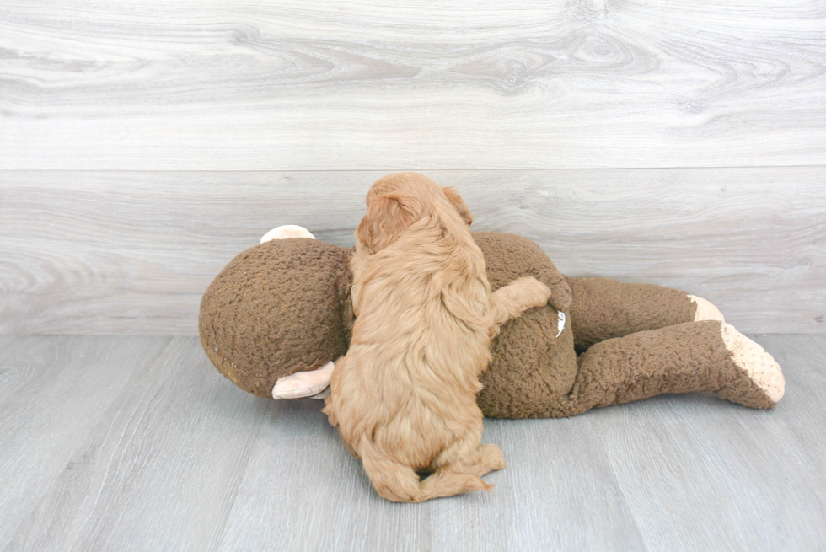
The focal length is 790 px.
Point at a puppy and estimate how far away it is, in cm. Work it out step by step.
Pixel: (421, 342)
Opposite edges: (415, 501), (423, 178)
Span in pixels = √((423 − 415)² + (501 − 178)²) = 323 px
True span ≈ 24.8 cm
Distance from the camera = focal length × true span ÷ span in pixels = 790 × 24.8 ÷ 323 = 60.7 cm
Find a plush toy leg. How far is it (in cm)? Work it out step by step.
Pixel: (677, 367)
Opposite edges: (577, 373), (780, 367)
Span in pixels = √((780 − 577)² + (373 − 367)²) = 203 px
True span ≈ 17.8 cm
Distance from the camera = focal length × true span ÷ span in pixels = 790 × 17.8 ÷ 203 = 69.3 cm
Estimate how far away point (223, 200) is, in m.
0.801
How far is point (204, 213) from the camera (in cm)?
80.7
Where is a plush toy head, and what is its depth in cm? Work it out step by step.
Pixel: (278, 312)
Opposite edges: (214, 364), (349, 253)
Span in pixels = √((349 − 214)² + (364 − 253)²) = 175 px
True span ≈ 14.8 cm
Distance from the camera = focal length × true span ÷ span in pixels = 790 × 14.8 ÷ 175 = 66.8 cm
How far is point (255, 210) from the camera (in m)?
0.802
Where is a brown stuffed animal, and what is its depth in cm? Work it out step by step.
Pixel: (533, 349)
Opposite edges: (204, 307), (777, 366)
Span in pixels = √((777 − 204)² + (366 − 307)²) = 576 px
True span ≈ 50.3 cm
Distance from the camera = focal length × true span ÷ span in pixels = 790 × 50.3 ÷ 576 = 69.0 cm
